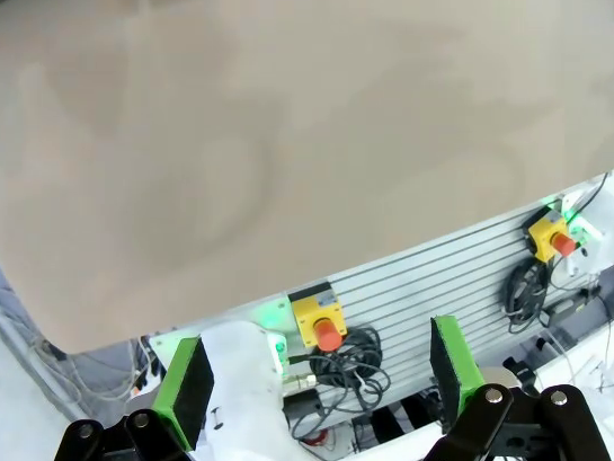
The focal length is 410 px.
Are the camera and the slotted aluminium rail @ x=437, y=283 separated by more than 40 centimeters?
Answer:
Yes
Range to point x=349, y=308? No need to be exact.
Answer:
About 72 centimeters
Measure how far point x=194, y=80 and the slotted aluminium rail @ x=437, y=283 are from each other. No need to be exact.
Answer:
About 59 centimeters
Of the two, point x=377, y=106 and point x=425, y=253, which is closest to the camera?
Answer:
Point x=377, y=106
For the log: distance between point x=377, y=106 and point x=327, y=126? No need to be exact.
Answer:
About 6 centimeters
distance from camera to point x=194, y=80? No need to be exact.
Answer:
About 35 centimeters
